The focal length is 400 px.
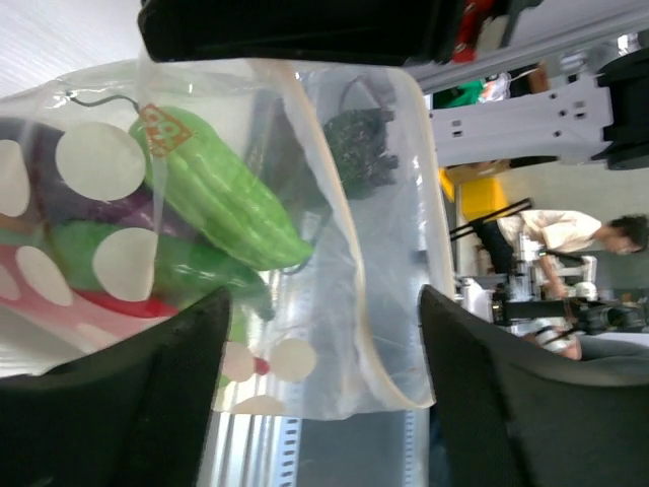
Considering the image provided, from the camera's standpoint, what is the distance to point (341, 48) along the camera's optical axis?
0.11 meters

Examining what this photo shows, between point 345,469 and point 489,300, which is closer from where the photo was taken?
point 345,469

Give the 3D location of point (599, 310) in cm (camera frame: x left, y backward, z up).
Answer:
(-65.9, -95.2, -15.6)

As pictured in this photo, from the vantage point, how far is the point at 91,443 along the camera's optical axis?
64mm

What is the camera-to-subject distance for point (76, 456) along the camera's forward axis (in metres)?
0.06

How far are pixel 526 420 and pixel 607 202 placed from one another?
15.527 ft

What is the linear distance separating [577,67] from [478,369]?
37.43 inches

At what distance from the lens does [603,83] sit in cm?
33.6

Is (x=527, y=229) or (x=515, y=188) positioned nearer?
(x=527, y=229)

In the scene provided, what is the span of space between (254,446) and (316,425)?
0.366 ft

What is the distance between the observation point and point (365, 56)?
10.8cm

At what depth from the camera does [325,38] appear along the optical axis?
10.6cm

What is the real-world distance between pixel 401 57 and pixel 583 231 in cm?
275.0

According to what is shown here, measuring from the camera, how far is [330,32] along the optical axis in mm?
106

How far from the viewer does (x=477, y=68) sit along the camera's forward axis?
0.68 m

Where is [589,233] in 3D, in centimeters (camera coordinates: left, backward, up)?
(-158.7, -238.1, 7.8)

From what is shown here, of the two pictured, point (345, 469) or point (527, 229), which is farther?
point (527, 229)

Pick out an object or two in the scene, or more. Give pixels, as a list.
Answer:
- ridged green vegetable [223, 194]
- purple eggplant [50, 197]
- red chili [111, 303]
